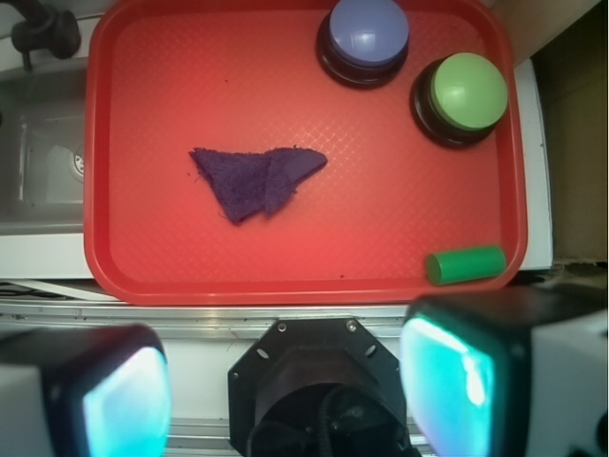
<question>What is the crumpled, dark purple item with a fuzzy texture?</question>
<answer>A small cloth</answer>
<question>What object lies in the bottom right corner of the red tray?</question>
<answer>A green cylinder</answer>
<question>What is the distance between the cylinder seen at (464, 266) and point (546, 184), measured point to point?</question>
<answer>Approx. 13.9 centimeters</answer>
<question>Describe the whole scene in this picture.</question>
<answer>A red tray holds a crumpled purple cloth, a green cylinder and two round push buttons with dark bases, one bluish-purple and one light green. A grey sink with a dark faucet is to the left of the tray. Parts of a black gripper with glowing teal fingertips show along the bottom.</answer>
